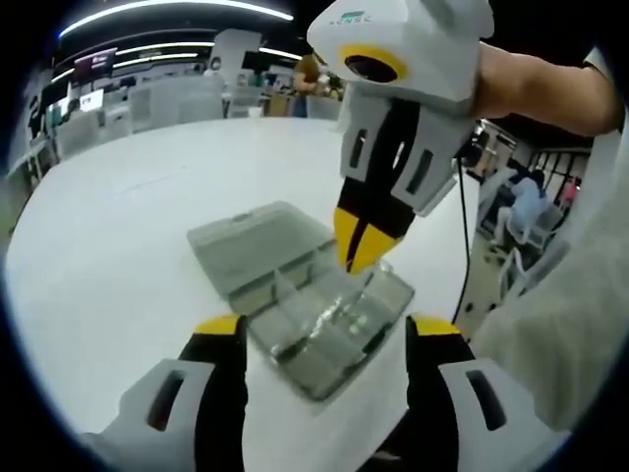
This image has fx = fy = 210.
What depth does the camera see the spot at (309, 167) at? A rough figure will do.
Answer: Roughly 55 centimeters from the viewpoint.
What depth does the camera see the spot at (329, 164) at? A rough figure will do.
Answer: Roughly 60 centimeters from the viewpoint.
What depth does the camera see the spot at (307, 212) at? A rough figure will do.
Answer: Roughly 37 centimeters from the viewpoint.
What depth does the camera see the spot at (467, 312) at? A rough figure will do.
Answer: Roughly 121 centimeters from the viewpoint.
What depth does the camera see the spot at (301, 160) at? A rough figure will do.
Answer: Roughly 57 centimeters from the viewpoint.
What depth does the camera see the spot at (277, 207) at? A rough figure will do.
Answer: Roughly 32 centimeters from the viewpoint.
